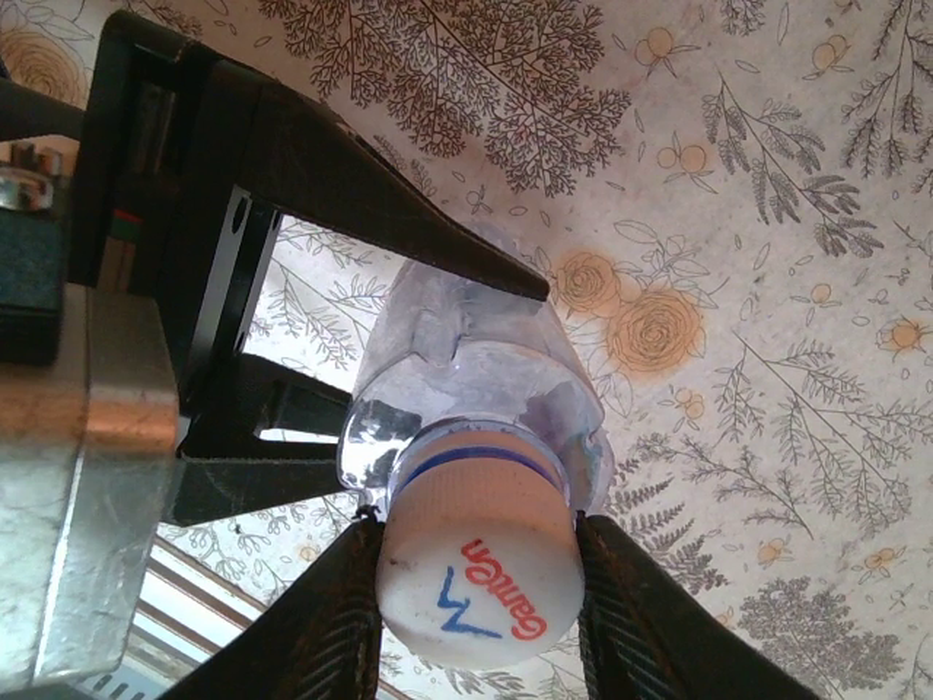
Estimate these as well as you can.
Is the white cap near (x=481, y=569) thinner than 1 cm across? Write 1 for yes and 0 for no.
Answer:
0
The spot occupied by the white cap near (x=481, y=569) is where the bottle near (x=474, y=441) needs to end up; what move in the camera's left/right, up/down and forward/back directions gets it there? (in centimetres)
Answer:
Right by 0.1 cm, then down by 1.6 cm, then back by 1.4 cm
